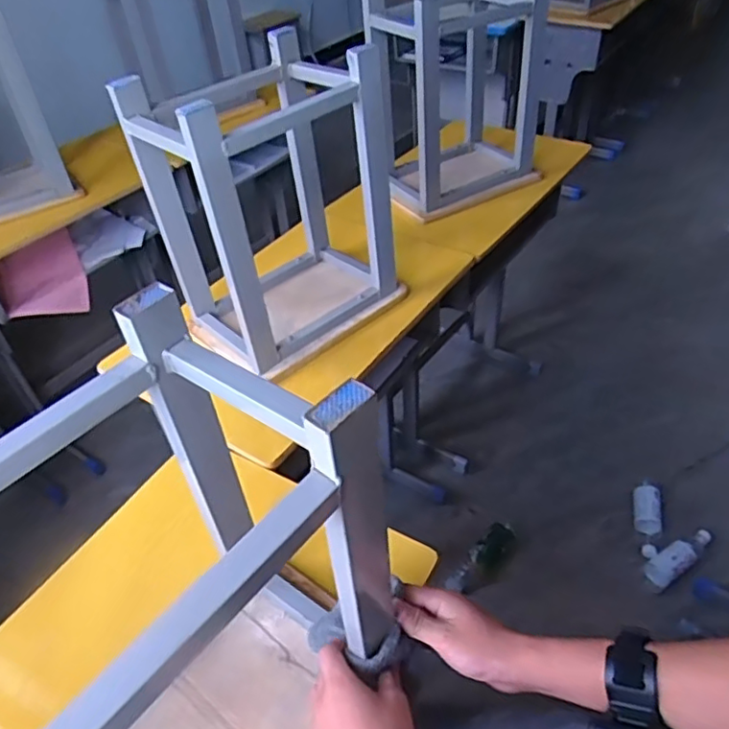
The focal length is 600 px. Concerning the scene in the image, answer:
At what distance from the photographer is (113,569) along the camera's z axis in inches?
29.95

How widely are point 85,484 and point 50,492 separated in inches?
3.77

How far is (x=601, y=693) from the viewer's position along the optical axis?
0.47m

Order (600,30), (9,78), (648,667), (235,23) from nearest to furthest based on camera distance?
(648,667) → (9,78) → (235,23) → (600,30)

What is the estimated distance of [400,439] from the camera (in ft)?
5.84

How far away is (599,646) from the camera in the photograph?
0.48 meters

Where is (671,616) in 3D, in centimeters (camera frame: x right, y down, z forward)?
(69.2, 56.7, 135.5)

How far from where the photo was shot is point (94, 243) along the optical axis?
1657 mm

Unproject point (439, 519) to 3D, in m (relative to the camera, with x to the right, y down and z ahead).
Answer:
(0.199, 0.410, 1.593)

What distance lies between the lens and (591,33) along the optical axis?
7.853ft

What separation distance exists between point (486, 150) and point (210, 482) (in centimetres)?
118.3

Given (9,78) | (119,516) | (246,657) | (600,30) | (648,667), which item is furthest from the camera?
(600,30)

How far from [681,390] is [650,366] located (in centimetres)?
12.5

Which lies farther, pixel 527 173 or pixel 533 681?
pixel 527 173

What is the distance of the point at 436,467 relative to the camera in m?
1.69

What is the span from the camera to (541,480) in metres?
1.65

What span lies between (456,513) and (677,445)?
0.74 metres

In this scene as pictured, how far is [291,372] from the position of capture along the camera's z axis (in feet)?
3.08

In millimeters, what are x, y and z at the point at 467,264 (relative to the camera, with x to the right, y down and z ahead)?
(196, -190, 1142)

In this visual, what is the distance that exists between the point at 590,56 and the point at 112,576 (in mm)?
2667

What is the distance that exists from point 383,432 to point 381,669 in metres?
1.17

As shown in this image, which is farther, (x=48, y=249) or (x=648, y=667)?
(x=48, y=249)

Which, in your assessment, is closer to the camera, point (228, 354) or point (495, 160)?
point (228, 354)
